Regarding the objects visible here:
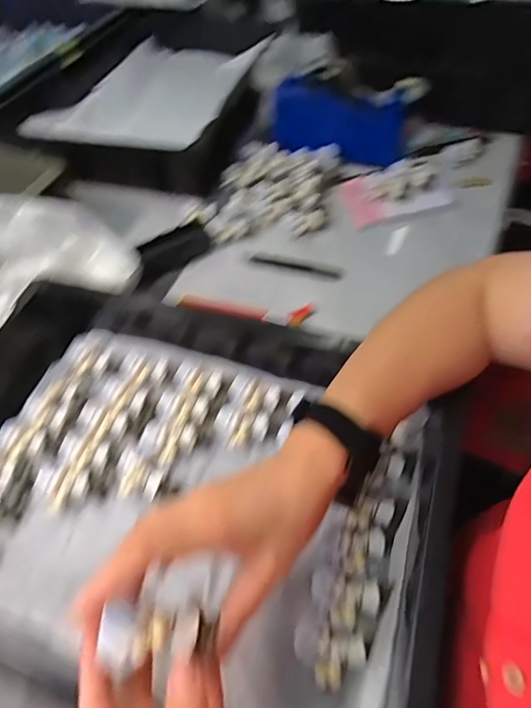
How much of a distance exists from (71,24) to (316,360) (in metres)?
0.91

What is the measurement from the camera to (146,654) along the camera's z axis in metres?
0.22

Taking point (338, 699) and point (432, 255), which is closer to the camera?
point (338, 699)

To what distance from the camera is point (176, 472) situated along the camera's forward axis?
0.42 metres

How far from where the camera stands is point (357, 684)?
302 millimetres

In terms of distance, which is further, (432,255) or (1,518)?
(432,255)

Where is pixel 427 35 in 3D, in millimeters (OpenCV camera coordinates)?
(205, -403, 549)

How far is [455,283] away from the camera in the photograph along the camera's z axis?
0.32 meters

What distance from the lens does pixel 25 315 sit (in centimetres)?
49.0

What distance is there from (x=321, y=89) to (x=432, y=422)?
1.575 feet

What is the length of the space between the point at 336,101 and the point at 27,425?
575 millimetres

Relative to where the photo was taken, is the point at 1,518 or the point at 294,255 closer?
the point at 1,518

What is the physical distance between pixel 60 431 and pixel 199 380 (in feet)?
0.50

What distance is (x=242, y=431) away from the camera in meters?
0.42

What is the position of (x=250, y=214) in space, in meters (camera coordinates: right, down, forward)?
(-0.021, -0.201, 0.623)

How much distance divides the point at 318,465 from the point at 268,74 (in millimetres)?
614

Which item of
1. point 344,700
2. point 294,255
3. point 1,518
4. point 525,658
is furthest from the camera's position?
point 294,255

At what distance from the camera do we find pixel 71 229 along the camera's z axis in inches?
21.05

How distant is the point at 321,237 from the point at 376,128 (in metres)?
0.21

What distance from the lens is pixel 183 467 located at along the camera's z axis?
1.382ft

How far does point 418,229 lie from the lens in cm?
58.0

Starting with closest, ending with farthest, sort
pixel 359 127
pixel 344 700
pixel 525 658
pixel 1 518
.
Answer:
pixel 525 658, pixel 344 700, pixel 1 518, pixel 359 127

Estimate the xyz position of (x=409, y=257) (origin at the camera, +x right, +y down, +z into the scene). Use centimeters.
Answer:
(19.2, -12.9, 58.2)
